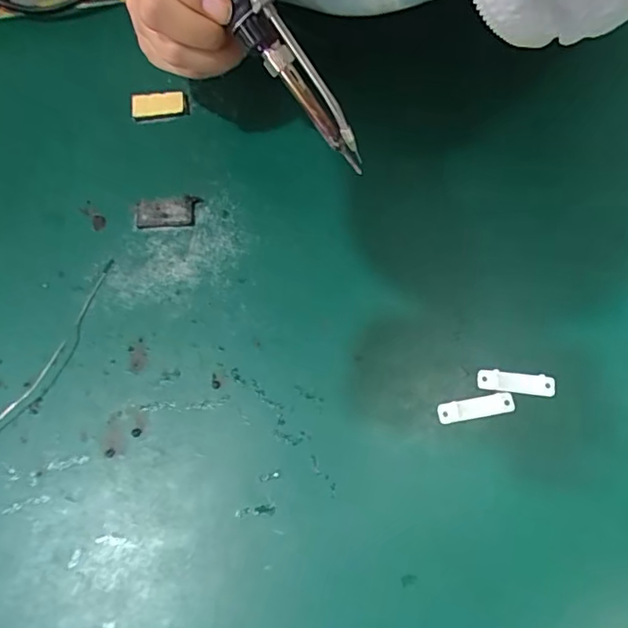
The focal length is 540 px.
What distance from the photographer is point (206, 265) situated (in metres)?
0.29

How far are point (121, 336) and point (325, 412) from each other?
11.3cm

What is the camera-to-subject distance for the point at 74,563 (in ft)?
0.81

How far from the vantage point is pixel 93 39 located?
1.078 feet

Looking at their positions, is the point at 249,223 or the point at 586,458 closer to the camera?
the point at 586,458

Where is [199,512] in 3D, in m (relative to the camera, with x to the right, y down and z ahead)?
(-0.053, 0.093, 0.253)

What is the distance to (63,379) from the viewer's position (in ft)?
0.90

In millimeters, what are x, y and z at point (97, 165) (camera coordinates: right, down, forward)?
(-125, -86, 312)

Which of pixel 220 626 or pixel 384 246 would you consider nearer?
pixel 220 626

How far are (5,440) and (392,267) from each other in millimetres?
212

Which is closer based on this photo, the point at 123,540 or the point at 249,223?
the point at 123,540

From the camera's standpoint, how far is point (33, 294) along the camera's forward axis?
0.29m

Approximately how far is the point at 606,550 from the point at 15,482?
279 mm

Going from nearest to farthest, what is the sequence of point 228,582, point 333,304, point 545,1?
point 545,1
point 228,582
point 333,304

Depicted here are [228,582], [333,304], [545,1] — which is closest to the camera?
[545,1]

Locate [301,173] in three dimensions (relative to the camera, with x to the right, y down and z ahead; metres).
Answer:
(-0.007, -0.080, 0.308)

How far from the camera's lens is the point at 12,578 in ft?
0.81

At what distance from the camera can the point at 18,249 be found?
0.974 ft

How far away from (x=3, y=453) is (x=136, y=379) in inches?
2.78

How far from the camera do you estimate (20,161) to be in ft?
1.03

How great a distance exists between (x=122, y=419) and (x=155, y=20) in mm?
183

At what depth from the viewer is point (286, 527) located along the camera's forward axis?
0.820 feet

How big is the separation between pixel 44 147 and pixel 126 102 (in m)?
0.06
